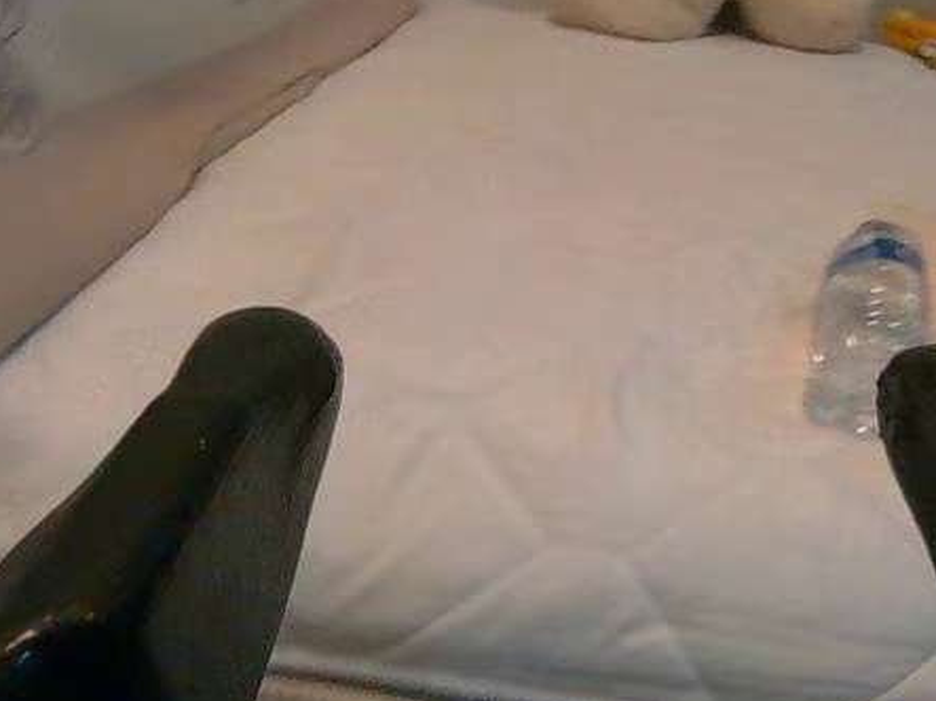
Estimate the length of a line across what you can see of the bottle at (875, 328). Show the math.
Real size ≈ 6.5 cm
Edge pixels: (814, 321), (929, 335)
Size in pixels = √((929 − 814)² + (335 − 321)²) = 116 px
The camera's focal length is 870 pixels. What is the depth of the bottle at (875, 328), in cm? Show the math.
Depth = focal length × real size / size in pixels = 870 × 6.5 / 116 = 48.8 cm
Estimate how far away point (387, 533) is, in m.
0.387
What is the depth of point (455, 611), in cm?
37.3
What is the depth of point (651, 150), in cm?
82.4
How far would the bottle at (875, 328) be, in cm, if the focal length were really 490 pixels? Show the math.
Depth = focal length × real size / size in pixels = 490 × 6.5 / 116 = 27.5 cm
